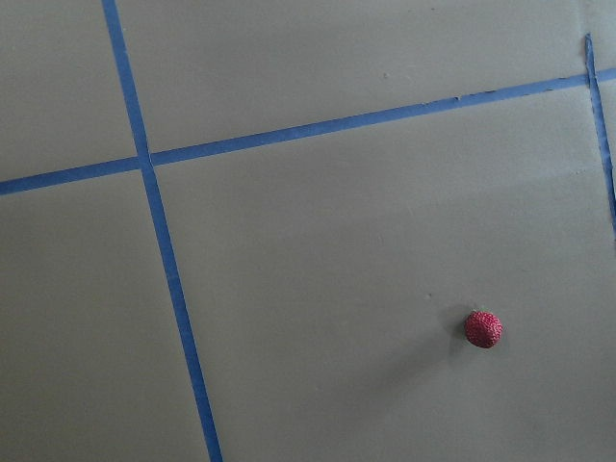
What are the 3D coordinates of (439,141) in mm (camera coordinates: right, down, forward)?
(112, -79, 384)

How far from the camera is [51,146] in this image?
33.6 cm

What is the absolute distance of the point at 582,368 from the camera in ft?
1.353

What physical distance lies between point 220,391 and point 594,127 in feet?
1.322

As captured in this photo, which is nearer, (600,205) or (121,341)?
(121,341)

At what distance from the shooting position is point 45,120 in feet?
1.100

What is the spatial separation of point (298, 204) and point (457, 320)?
6.80 inches

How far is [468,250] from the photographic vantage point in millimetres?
391

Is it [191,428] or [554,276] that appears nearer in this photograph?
[191,428]

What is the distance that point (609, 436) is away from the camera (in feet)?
1.376

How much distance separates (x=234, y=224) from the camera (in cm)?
35.9

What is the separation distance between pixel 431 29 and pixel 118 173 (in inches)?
11.16

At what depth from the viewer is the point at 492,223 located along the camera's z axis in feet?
1.293

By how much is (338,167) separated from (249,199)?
0.255 ft

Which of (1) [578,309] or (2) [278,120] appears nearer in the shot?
(2) [278,120]

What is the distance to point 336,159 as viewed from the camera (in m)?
0.371

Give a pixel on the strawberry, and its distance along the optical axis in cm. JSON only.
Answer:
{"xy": [483, 329], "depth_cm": 36.6}

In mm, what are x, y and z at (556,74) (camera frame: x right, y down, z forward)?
(222, -143, 400)
